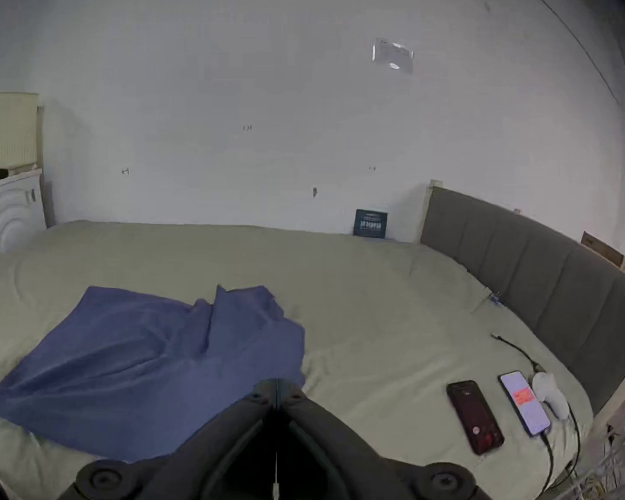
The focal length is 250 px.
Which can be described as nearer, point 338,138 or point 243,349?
point 243,349

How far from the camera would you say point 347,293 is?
63.3 centimetres

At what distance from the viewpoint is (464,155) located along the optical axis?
3.908 feet

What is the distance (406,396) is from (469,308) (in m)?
0.399

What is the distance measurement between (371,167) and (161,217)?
109.2cm

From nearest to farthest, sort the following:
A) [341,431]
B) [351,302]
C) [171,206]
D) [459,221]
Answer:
[341,431], [351,302], [459,221], [171,206]

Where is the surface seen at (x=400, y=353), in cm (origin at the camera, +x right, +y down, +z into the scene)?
(18.0, 19.9, 44.2)

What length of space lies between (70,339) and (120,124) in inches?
45.05

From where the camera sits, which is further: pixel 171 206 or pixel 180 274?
pixel 171 206

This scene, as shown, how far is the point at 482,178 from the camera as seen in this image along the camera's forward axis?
1250 millimetres

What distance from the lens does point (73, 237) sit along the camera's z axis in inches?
28.95

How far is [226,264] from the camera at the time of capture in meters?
0.700

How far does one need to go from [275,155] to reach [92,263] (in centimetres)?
88.0

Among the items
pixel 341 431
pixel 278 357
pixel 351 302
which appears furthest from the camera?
pixel 351 302

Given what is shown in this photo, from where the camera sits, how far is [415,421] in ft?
0.981

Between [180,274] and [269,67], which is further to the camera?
[269,67]

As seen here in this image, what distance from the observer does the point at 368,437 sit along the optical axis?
0.888 ft

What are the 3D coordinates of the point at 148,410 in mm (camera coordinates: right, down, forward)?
(-221, 219, 234)

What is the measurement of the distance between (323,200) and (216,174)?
531 mm

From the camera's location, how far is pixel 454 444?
0.257m

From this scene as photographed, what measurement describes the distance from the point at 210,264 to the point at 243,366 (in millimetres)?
423

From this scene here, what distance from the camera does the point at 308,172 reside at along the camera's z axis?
3.741ft

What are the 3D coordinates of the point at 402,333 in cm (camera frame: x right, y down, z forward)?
(20.1, 17.9, 49.9)
